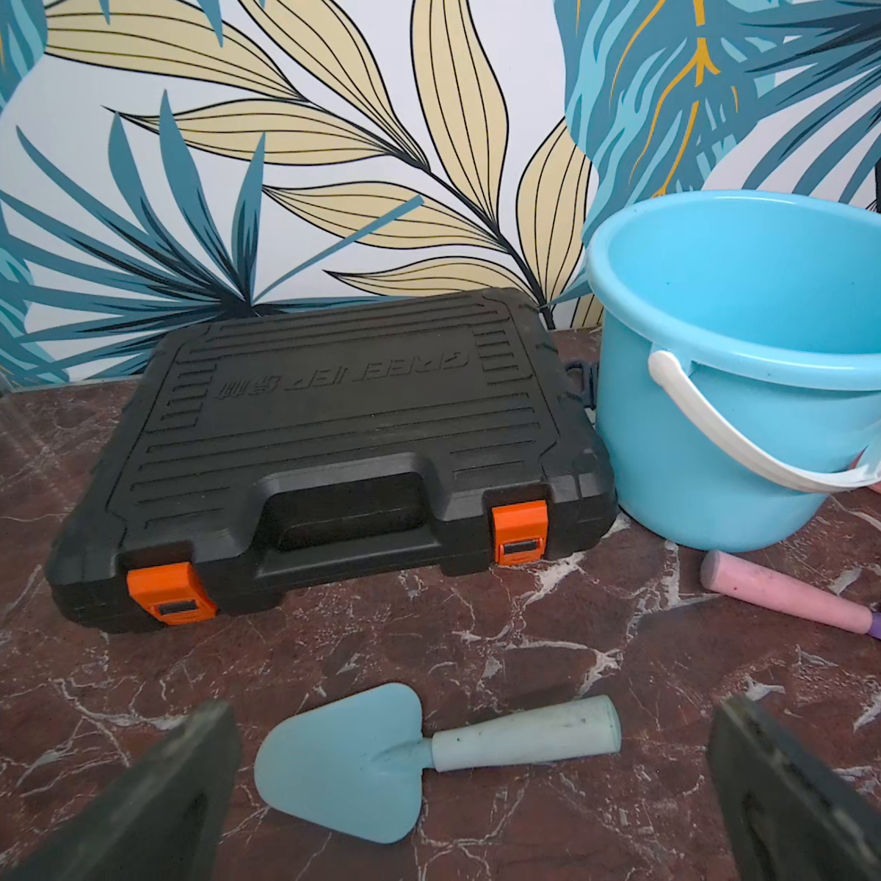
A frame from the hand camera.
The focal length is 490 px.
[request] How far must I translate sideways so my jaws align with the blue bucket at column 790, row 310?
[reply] Right 24.9 centimetres.
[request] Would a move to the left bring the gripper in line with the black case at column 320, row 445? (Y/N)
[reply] Y.
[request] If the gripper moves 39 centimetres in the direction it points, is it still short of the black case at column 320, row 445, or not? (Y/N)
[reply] N.
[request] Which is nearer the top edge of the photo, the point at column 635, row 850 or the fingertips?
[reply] The fingertips.
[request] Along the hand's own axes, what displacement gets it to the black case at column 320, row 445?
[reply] Left 10.9 centimetres, down 7.6 centimetres, forward 25.2 centimetres.
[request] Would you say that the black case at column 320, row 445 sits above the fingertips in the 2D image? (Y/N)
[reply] Y.
